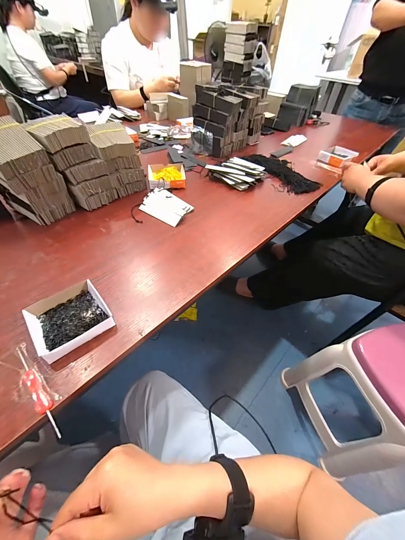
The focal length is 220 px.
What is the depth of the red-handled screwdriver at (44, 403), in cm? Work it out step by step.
Edge pixels: (25, 371), (61, 437)
Actual size across the line of sight ≈ 9.7 cm
Size in the image = √((61 - 25)² + (437 - 371)²) = 75 px
Distance = focal length × actual size / size in the image = 220 × 9.7 / 75 = 28.5 cm
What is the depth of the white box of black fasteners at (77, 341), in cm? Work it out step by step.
Edge pixels: (31, 340), (102, 298)
Actual size across the line of sight ≈ 13.2 cm
Size in the image = √((102 - 31)² + (340 - 298)²) = 82 px
Distance = focal length × actual size / size in the image = 220 × 13.2 / 82 = 35.4 cm
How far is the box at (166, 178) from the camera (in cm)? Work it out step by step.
Edge pixels: (147, 177), (185, 176)
Actual size across the line of sight ≈ 11.9 cm
Size in the image = √((185 - 147)² + (177 - 176)²) = 38 px
Distance = focal length × actual size / size in the image = 220 × 11.9 / 38 = 68.9 cm
